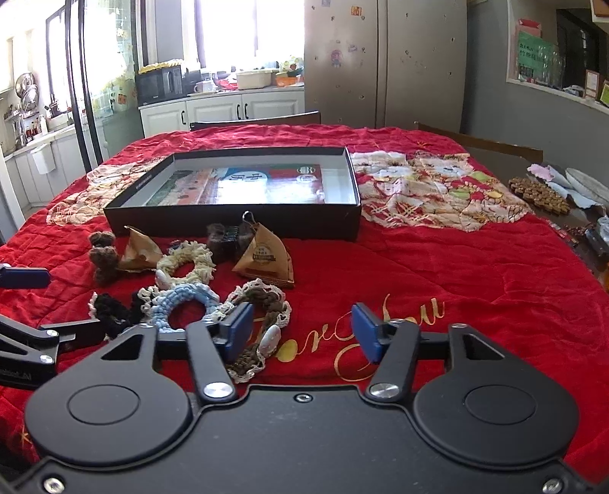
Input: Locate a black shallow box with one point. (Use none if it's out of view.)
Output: [184, 221]
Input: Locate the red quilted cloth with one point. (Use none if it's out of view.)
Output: [457, 274]
